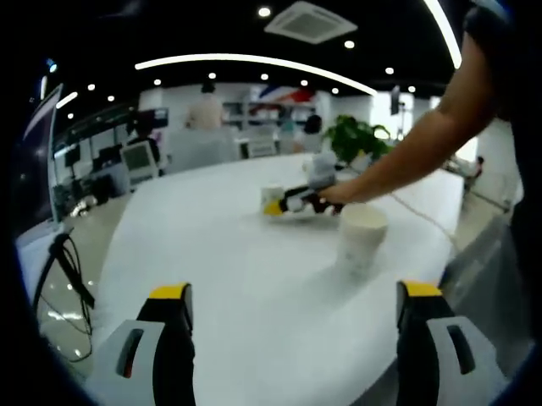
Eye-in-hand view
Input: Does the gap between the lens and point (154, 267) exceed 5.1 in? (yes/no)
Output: yes
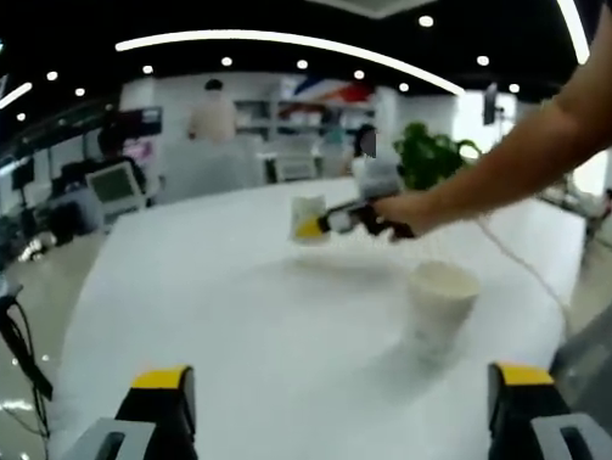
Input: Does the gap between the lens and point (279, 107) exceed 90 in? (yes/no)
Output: yes
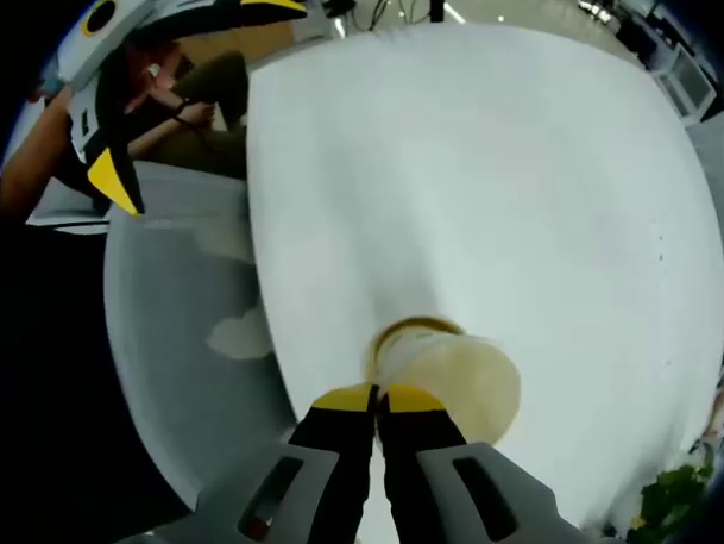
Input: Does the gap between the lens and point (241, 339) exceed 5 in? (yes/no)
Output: yes
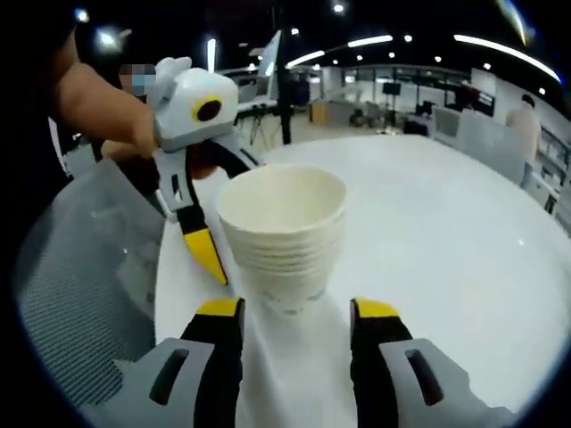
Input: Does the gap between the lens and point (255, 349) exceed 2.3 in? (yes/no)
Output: yes
